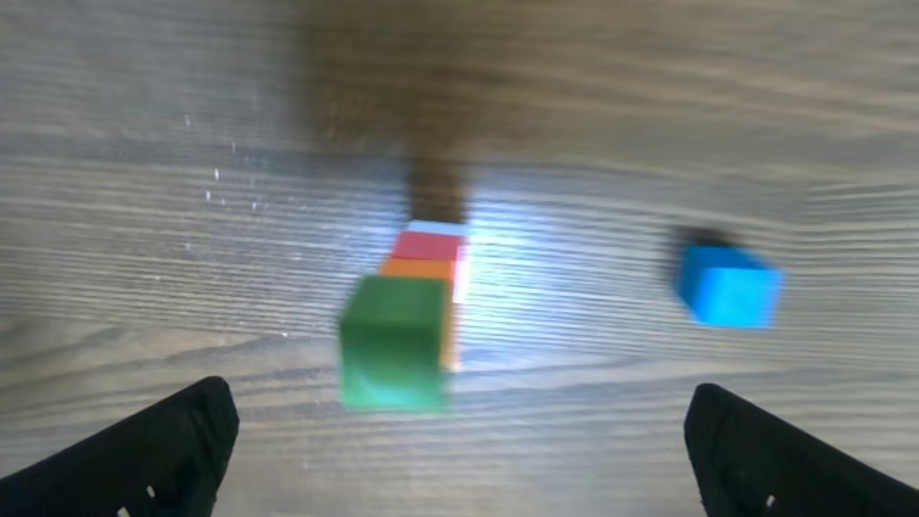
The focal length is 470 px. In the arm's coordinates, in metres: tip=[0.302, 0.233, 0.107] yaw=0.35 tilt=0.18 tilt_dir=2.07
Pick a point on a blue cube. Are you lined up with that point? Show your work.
Blue cube: at (730, 287)
Going straight down, the gripper lands at: (469, 250)
Gap right in the picture ≈ 0.105 m
Gap up in the picture ≈ -0.005 m
Picture right, in the arm's axes = (cos(yaw), sin(yaw)) = (cos(0.35), sin(0.35)) = (0.939, 0.343)
Picture up, in the arm's axes = (-sin(yaw), cos(yaw)) = (-0.343, 0.939)
Move = gap right × picture right + gap up × picture up = 0.105 × (0.939, 0.343) + (-0.005) × (-0.343, 0.939) = (0.100, 0.031) m
New position = tip + move = (0.302, 0.233) + (0.100, 0.031) = (0.402, 0.264) m
Distance to move = √(0.100² + 0.031²) = 0.105 m
Lined up (within 0.02 m)? 0.105 ≥ 0.02, so no
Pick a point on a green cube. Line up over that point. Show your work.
Green cube: at (395, 342)
Going straight down, the gripper lands at: (469, 250)
Gap right in the picture ≈ -0.016 m
Gap up in the picture ≈ 0.007 m, after correcting for the viewing angle (in raw pixels, the point is below the landing spot)
Picture right, in the arm's axes = (cos(yaw), sin(yaw)) = (cos(0.35), sin(0.35)) = (0.939, 0.343)
Picture up, in the arm's axes = (-sin(yaw), cos(yaw)) = (-0.343, 0.939)
Move = gap right × picture right + gap up × picture up = -0.016 × (0.939, 0.343) + 0.007 × (-0.343, 0.939) = (-0.017, 0.001) m
New position = tip + move = (0.302, 0.233) + (-0.017, 0.001) = (0.285, 0.234) m
Distance to move = √((-0.017)² + 0.001²) = 0.017 m
Lined up before the move (within 0.02 m)? 0.017 < 0.02, so yes
